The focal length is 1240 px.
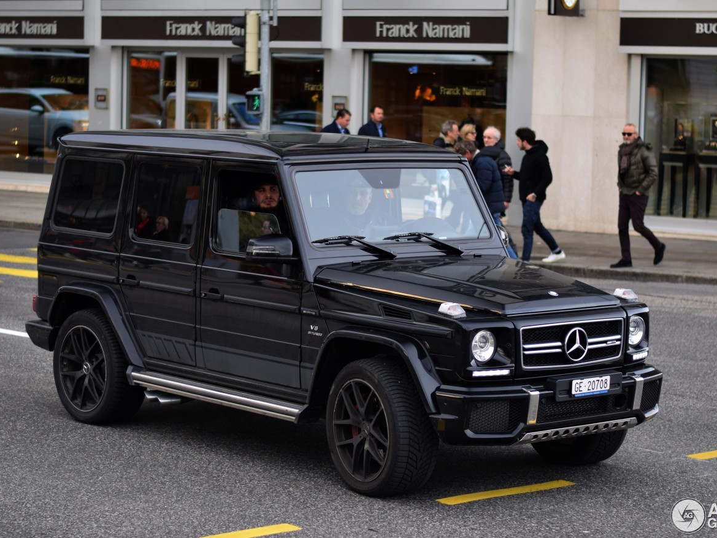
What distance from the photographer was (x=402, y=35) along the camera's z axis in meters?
22.7

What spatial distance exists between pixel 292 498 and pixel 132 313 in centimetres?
192

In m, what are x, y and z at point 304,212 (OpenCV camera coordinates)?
(-0.30, -0.31, 6.83)

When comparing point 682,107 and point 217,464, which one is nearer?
point 217,464

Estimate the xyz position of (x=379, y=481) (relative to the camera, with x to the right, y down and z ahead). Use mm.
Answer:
(106, 1046, 6109)

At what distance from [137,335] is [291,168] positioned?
5.09ft

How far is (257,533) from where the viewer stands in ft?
18.5

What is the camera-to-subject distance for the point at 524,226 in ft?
55.9

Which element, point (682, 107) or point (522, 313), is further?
point (682, 107)

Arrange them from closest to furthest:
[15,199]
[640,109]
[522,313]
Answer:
[522,313] < [640,109] < [15,199]

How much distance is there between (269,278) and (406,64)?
1689 cm

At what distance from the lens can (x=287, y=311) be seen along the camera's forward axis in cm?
668

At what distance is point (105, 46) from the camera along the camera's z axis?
26122 millimetres

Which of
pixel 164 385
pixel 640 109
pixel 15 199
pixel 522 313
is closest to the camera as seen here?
pixel 522 313

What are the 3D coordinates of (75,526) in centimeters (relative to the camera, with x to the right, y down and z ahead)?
(-130, 119, 575)

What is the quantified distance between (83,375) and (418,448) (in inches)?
108

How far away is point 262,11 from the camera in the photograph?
20451 millimetres

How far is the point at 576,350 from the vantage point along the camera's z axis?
6171mm

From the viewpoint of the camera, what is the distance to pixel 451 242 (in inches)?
286

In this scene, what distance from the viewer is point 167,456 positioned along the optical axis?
23.3ft

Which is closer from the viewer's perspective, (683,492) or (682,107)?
(683,492)

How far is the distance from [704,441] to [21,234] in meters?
14.8

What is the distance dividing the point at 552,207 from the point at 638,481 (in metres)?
15.2
